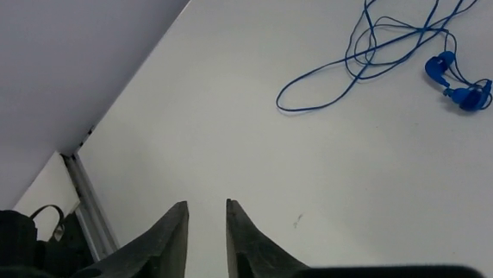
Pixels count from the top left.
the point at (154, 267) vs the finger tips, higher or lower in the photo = Lower.
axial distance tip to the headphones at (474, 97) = 12 cm.
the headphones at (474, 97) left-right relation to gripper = Right.
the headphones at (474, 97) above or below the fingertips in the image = Above.
